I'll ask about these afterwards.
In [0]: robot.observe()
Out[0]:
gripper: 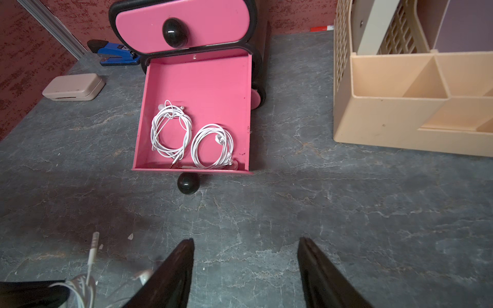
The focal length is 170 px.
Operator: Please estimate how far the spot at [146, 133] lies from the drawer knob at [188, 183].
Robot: approx 11.1 cm
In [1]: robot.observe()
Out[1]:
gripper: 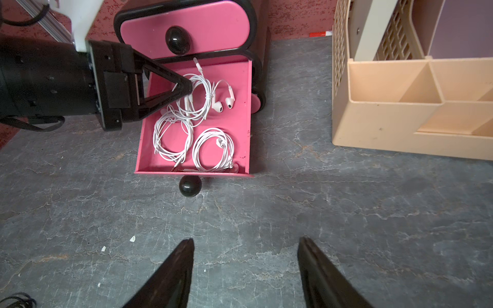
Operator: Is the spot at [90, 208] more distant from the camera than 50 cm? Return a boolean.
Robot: False
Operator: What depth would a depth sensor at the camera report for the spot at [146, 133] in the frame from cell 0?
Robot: Estimated at 27.3 cm.
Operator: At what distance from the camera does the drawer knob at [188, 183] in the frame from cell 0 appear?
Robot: Depth: 22.9 cm.
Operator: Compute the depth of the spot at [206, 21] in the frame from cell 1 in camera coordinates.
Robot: Approximately 20.8 cm.
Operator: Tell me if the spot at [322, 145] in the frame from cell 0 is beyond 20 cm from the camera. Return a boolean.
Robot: True
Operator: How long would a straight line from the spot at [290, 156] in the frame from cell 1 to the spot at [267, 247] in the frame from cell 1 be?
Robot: approx 12.8 cm
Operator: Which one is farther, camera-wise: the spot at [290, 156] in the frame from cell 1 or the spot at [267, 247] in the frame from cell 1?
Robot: The spot at [290, 156] in the frame from cell 1, by depth.
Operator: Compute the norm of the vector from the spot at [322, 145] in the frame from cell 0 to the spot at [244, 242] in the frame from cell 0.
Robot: Roughly 17.6 cm.
